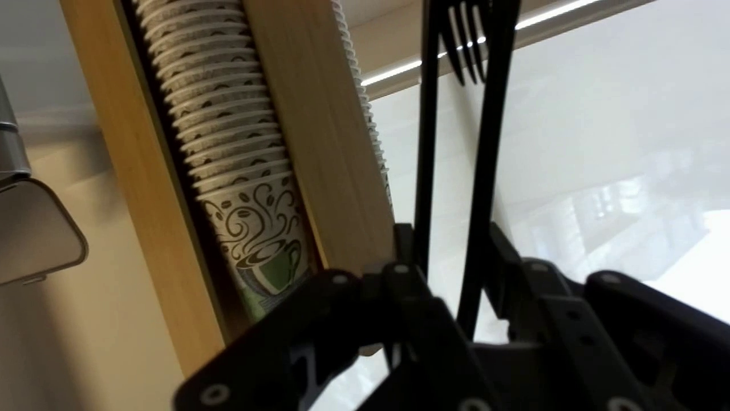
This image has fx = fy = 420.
How far into the scene is pixel (71,152), counting from the camera? [mm] Roughly is fine. Leave out the unit.
Answer: 1096
Of the two, pixel (293,193) and pixel (565,220), which is closest to the camera?
Answer: pixel (293,193)
Tell me how far into the scene pixel (140,99) sits, measured from the camera. [mm] Roughly is fine. Leave out the unit.
Answer: 306
What's the distance from my viewpoint to pixel (113,347)? [mm] Roughly is fine. Leave out the unit.
Answer: 1070
Range to pixel (544,185)? [mm] Roughly is fine. Leave out the unit.
Answer: 1003
How far back from the lens is pixel (412,126)? [mm] Roughly is fine. Leave out the unit.
Answer: 1052
What's the length of the vector from pixel (140,99) to pixel (113,347)? [mm] Roughly is fine. Leave out the unit.
Answer: 1005
dist pixel (412,126) to pixel (293,193)? [mm] Roughly is fine. Leave out the unit.
Answer: 776
